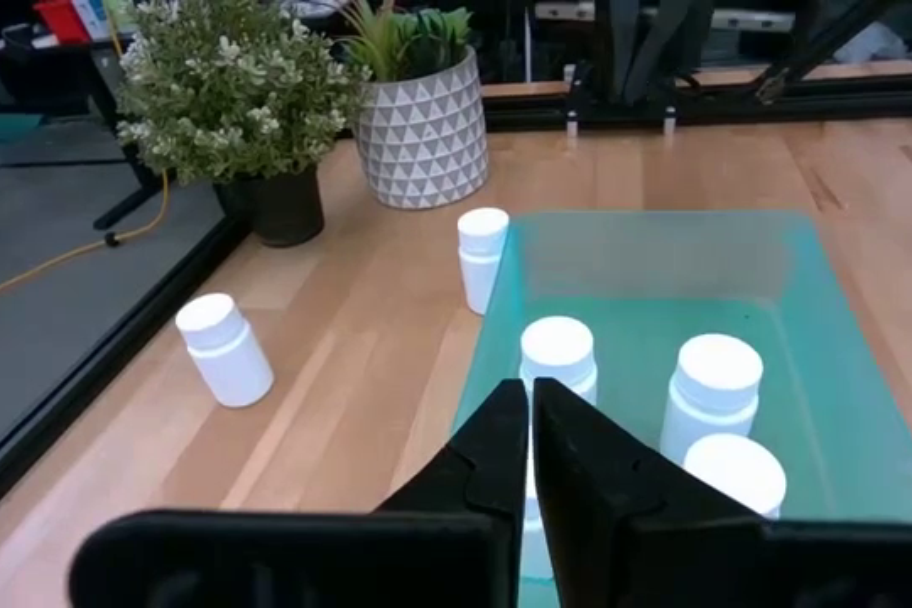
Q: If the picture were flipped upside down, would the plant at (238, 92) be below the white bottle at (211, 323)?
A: Yes
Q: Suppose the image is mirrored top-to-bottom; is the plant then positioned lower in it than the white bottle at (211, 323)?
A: Yes
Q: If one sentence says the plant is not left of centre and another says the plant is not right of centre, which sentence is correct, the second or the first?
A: The second
